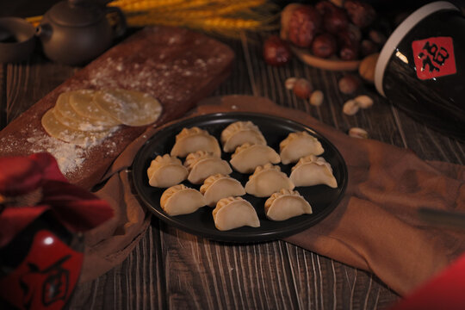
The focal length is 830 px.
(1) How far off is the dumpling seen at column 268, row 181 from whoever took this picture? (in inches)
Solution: 43.5 in
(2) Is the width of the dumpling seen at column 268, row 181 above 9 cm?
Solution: no
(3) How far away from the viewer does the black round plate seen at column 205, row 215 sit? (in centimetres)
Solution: 108.1 cm
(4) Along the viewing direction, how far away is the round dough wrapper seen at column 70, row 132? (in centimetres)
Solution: 119.6 cm
